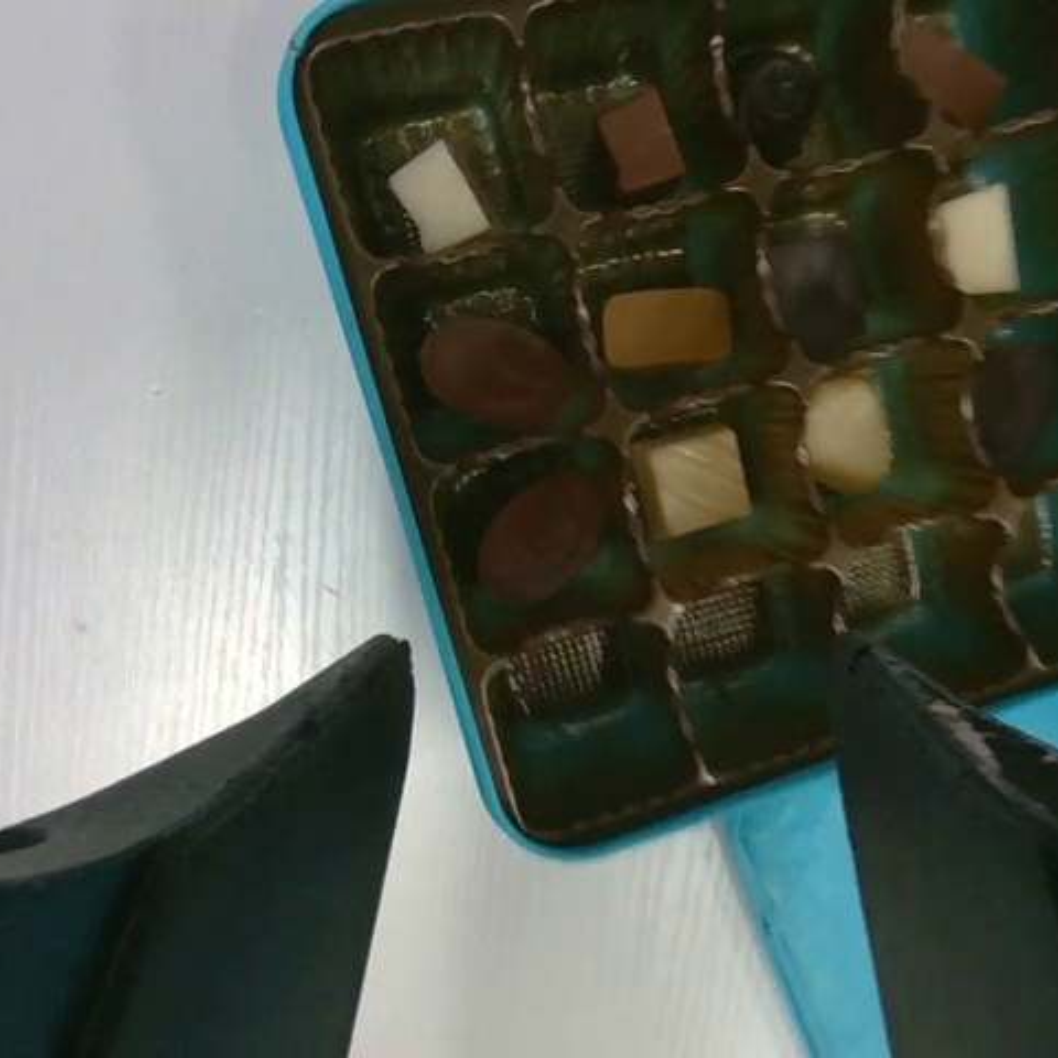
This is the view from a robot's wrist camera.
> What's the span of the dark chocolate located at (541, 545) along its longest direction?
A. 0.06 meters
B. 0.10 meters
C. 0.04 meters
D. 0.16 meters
C
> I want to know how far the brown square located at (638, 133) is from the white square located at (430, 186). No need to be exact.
0.05 meters
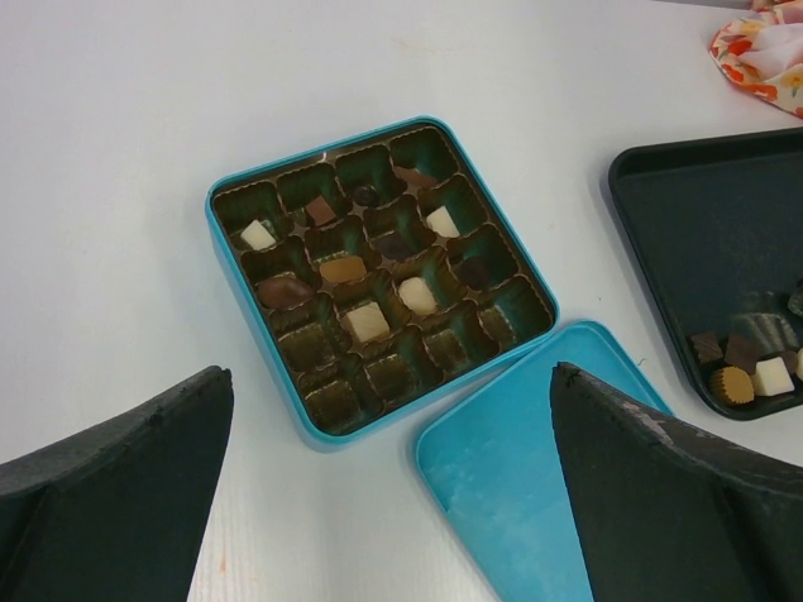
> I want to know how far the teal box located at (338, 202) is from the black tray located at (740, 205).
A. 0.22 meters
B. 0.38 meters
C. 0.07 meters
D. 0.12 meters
B
